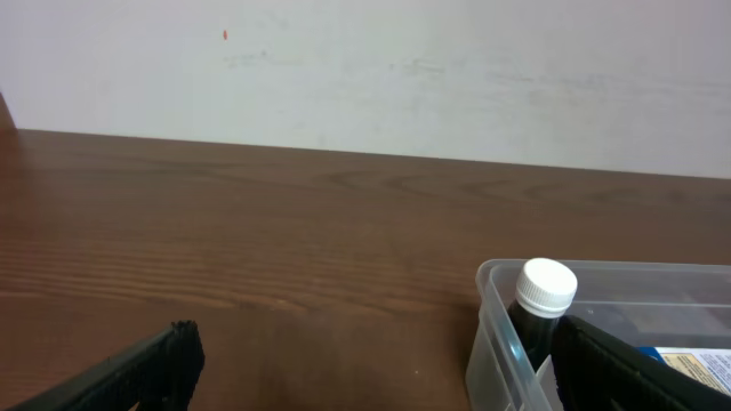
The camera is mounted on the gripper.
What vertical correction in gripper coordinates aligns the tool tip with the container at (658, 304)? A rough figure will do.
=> 4 inches down
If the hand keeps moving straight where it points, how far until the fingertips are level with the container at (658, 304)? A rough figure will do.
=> 6 inches
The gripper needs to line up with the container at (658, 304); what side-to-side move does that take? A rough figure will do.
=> 8 inches right
